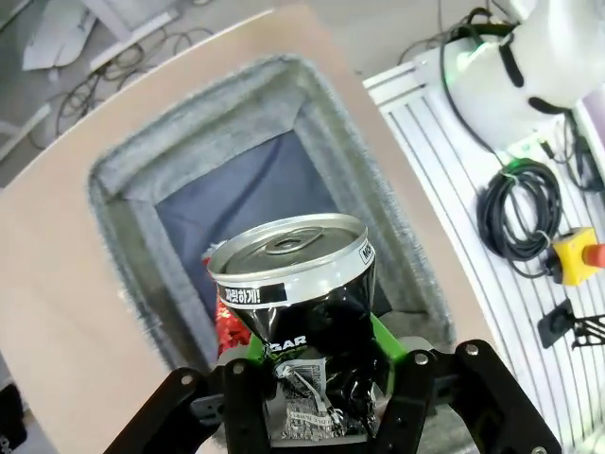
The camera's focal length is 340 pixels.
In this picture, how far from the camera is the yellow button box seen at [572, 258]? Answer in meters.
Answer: Depth: 0.405 m.
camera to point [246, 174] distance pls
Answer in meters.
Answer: About 0.323 m from the camera.
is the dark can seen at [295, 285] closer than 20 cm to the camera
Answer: yep
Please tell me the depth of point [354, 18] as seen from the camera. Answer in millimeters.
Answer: About 1176 mm from the camera.
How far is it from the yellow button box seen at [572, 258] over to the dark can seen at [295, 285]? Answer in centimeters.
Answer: Roughly 50.7 cm in a straight line.
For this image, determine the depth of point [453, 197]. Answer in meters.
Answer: Point [453, 197] sits about 0.465 m away.
